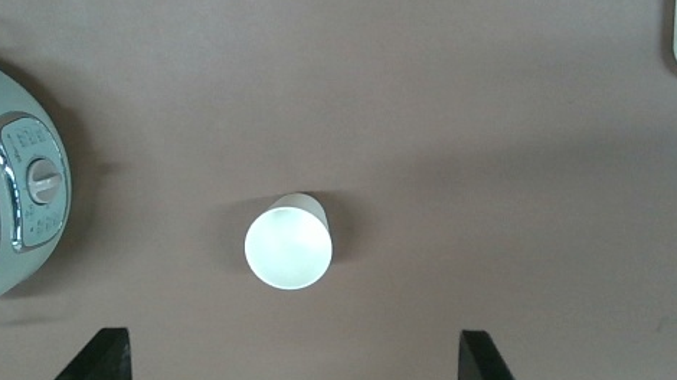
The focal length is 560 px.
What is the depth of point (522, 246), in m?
0.567
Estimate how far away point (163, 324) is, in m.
0.602
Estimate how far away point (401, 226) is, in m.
0.569
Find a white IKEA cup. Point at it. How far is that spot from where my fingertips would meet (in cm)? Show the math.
Where the fingertips would meet: at (295, 361), depth ≈ 16.4 cm
White IKEA cup: at (288, 241), depth ≈ 48.3 cm
Ahead = object depth - fingertip depth = 48.3 - 16.4 = 31.9 cm
Right of the fingertips ≈ -2.5 cm
Down from the fingertips ≈ 1.6 cm
Total distance = √(ahead² + right² + down²) = √(31.9² + (-2.5)² + 1.6²) = 32.0 cm
